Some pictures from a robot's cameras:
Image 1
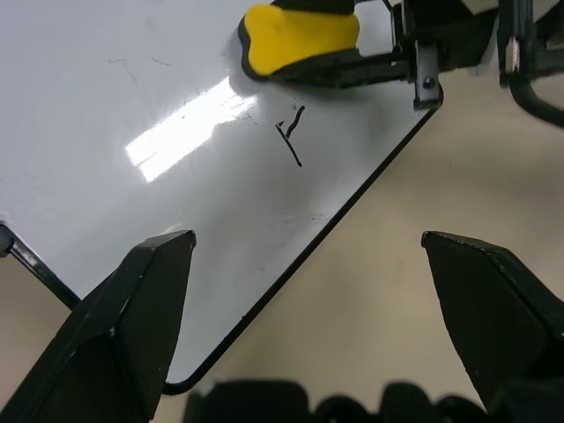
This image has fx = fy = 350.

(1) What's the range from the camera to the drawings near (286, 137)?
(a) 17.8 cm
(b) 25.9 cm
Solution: (a) 17.8 cm
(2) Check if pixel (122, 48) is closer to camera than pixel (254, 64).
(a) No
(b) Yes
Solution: (b) Yes
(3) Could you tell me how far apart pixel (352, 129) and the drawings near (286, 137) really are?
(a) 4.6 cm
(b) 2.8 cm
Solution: (a) 4.6 cm
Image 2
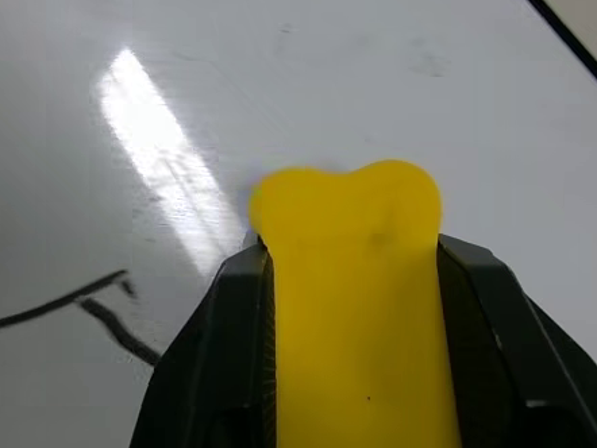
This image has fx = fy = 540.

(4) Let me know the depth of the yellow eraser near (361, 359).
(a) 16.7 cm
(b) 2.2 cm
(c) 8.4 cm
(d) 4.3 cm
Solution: (c) 8.4 cm
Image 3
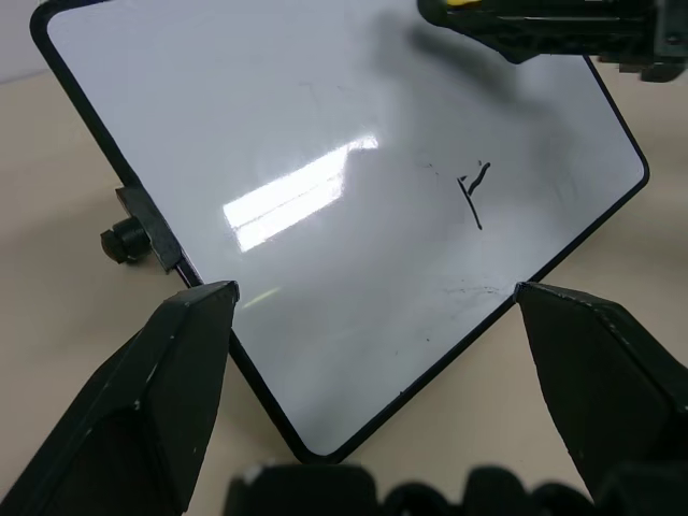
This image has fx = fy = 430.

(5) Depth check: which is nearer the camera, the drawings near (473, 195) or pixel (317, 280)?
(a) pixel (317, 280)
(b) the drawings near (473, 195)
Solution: (a) pixel (317, 280)
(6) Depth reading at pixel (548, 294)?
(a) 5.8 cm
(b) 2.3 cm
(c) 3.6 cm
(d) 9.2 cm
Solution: (d) 9.2 cm
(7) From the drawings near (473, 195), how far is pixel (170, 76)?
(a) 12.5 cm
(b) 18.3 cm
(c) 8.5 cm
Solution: (a) 12.5 cm
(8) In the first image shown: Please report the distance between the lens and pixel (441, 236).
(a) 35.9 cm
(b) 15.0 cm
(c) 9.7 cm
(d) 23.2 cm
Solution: (c) 9.7 cm
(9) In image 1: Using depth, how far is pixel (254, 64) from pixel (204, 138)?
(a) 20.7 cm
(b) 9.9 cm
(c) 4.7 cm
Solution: (c) 4.7 cm
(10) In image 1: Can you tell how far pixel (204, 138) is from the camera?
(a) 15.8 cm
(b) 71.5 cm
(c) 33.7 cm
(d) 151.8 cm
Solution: (a) 15.8 cm
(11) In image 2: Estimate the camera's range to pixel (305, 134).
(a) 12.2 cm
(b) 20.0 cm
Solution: (a) 12.2 cm
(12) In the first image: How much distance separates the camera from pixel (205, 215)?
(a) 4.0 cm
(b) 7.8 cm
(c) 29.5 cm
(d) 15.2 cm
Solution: (d) 15.2 cm
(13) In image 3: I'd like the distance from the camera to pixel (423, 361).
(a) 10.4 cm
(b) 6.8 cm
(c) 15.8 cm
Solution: (c) 15.8 cm
